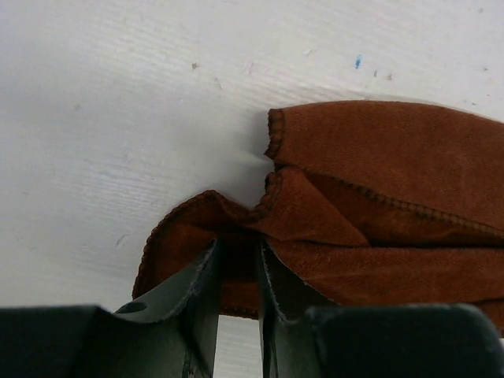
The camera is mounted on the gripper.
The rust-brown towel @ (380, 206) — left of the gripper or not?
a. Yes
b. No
b. No
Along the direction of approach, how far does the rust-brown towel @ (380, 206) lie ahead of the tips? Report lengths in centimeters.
1.5 centimeters
